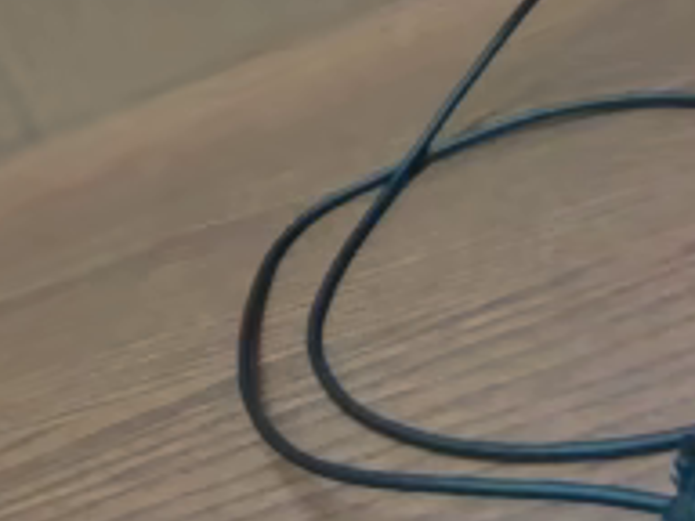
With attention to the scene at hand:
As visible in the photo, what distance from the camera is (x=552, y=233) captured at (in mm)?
432

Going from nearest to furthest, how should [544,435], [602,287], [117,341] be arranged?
[544,435]
[602,287]
[117,341]

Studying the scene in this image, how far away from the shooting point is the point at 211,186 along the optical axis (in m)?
0.535

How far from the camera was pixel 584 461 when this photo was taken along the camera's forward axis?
349 millimetres

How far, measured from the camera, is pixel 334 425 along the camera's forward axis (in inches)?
15.27

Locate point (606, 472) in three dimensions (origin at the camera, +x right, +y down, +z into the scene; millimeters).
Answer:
(65, 55, 343)

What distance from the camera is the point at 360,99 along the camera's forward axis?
1.820ft

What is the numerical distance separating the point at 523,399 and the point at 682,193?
0.102 m

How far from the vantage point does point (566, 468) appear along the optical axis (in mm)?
348

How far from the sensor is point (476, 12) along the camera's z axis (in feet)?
1.908

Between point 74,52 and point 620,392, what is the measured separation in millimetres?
372

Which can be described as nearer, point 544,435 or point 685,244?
point 544,435

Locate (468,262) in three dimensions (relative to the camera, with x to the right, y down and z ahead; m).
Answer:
(0.040, 0.000, 0.433)

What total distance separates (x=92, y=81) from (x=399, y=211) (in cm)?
24.0

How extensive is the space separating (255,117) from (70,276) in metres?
0.124

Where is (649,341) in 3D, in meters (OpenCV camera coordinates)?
(0.085, 0.022, 0.378)

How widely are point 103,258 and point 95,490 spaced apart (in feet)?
0.471

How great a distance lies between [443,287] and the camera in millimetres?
426

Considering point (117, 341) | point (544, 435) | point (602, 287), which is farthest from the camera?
point (117, 341)

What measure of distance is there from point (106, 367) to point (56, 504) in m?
0.068

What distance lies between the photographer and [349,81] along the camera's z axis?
0.573 m

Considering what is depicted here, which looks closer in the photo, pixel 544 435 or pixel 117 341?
pixel 544 435

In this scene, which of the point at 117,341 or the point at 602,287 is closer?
the point at 602,287
